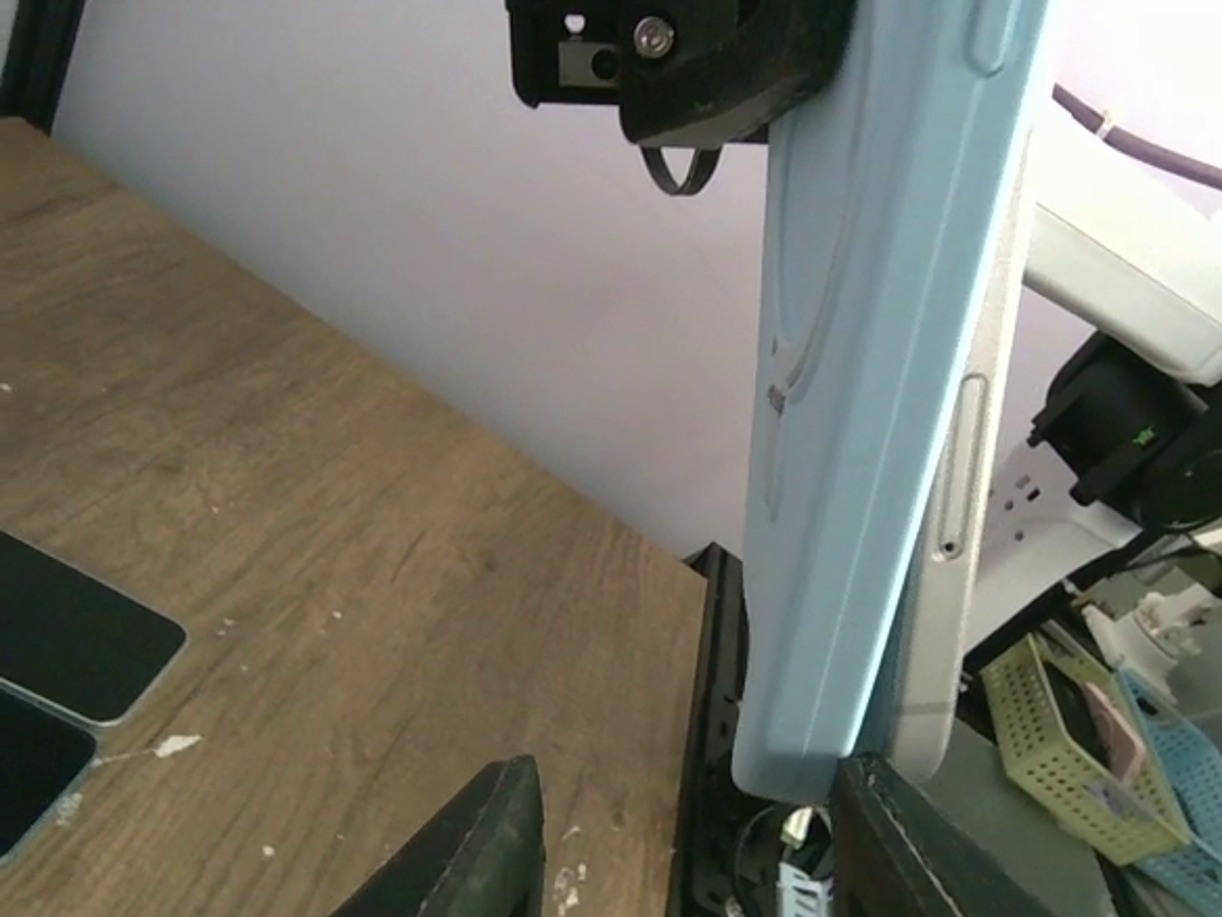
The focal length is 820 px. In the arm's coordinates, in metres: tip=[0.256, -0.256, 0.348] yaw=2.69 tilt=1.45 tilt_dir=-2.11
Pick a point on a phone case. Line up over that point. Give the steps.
Phone case: at (869, 352)
Spot straight below the gripper: below the image
Gap right in the image ≈ -0.014 m
Gap up in the image ≈ 0.014 m
Image right, in the arm's axes = (cos(yaw), sin(yaw)) = (cos(2.69), sin(2.69)) = (-0.900, 0.436)
Image up, in the arm's axes = (-sin(yaw), cos(yaw)) = (-0.436, -0.900)
Move = gap right × image right + gap up × image up = -0.014 × (-0.900, 0.436) + 0.014 × (-0.436, -0.900) = (0.006, -0.019) m
Goal = tip + move = (0.256, -0.256) + (0.006, -0.019) = (0.262, -0.275) m
Distance to move = √(0.006² + (-0.019)²) = 0.01992 m
Already lined up (within 0.02 m)? 0.01992 < 0.02, so yes
